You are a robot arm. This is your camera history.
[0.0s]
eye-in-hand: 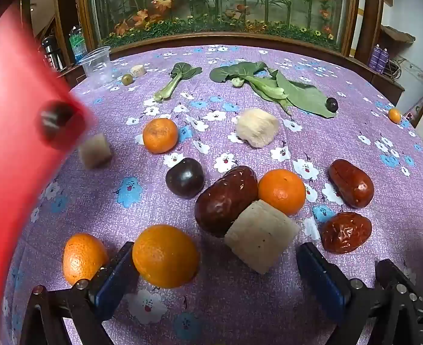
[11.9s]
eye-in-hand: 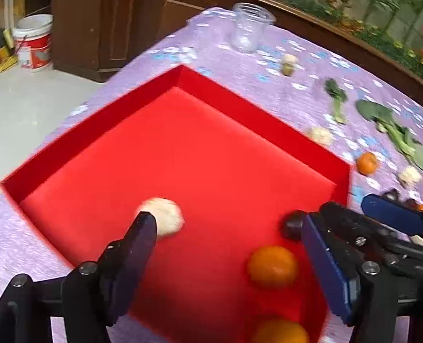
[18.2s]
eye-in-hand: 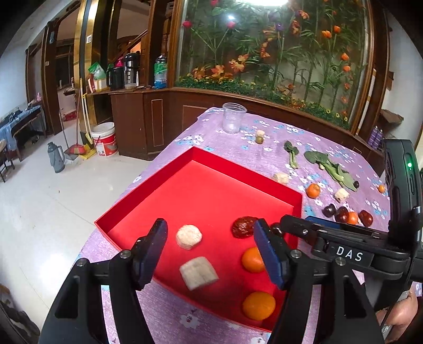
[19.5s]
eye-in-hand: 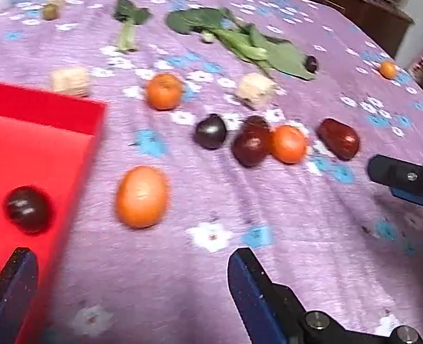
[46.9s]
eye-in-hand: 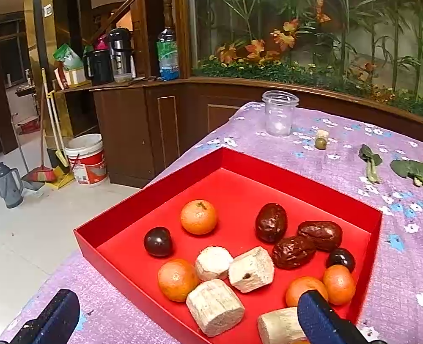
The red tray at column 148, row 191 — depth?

The camera is 270 mm from the red tray at column 148, row 191.

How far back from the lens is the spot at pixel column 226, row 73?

About 1432 mm.

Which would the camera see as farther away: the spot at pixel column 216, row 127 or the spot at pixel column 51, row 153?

I think the spot at pixel column 51, row 153.

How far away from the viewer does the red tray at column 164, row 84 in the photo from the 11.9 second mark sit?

That's 273 mm.

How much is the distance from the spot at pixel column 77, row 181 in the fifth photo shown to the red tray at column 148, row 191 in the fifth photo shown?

About 1845 mm.

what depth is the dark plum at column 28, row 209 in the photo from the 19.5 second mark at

The depth is 163 mm.

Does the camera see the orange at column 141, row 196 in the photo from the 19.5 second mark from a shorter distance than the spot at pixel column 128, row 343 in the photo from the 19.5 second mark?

No.

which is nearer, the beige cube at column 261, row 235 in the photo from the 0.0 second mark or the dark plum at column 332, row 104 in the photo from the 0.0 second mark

The beige cube is in front.

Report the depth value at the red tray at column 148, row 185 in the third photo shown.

That's 235 mm.

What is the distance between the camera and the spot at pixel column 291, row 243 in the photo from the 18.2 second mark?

Maybe 198 mm.

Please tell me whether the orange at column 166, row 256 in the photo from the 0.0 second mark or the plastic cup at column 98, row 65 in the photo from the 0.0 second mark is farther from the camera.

The plastic cup is farther.

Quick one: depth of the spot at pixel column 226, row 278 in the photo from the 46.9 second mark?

Its depth is about 204 mm.

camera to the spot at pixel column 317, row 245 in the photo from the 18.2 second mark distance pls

94 mm.

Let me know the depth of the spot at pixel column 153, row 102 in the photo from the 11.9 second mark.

The camera is 271 mm from the spot at pixel column 153, row 102 in the photo from the 11.9 second mark.

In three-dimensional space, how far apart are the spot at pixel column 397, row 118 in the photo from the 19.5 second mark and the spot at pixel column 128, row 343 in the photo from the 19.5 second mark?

They're about 440 mm apart.

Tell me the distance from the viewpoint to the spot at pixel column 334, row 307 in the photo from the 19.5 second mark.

Looks like 199 mm.

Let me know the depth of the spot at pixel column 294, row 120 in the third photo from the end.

I'd say 1203 mm.

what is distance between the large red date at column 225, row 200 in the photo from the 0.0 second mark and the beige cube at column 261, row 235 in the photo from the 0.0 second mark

About 29 mm apart.

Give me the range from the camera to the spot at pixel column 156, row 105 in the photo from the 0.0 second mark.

Approximately 233 mm.

